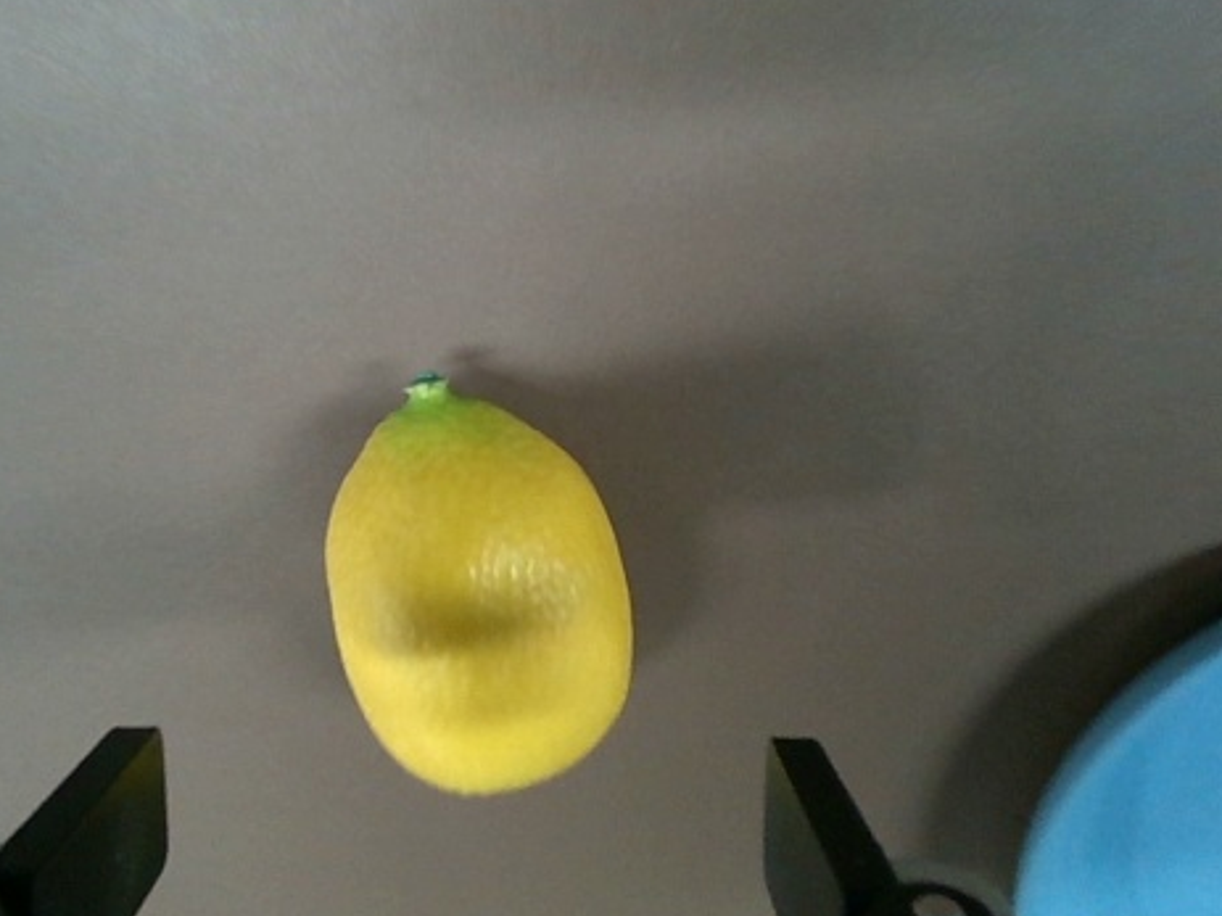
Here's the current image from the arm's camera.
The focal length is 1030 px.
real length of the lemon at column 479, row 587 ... 9 centimetres
